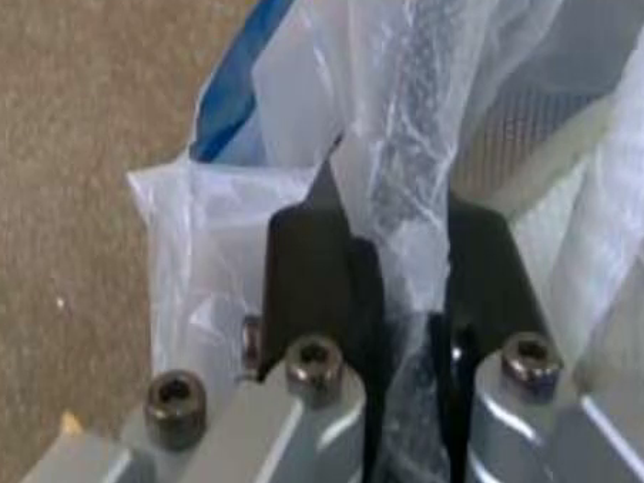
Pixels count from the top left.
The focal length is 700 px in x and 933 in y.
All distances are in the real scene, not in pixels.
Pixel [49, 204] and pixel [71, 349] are 0.073 metres apart.
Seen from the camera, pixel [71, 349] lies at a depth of 0.422 metres.
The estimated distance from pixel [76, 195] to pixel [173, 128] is 0.076 metres.
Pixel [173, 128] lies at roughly 0.485 metres from the camera.
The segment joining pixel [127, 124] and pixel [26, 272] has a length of 0.102 metres.
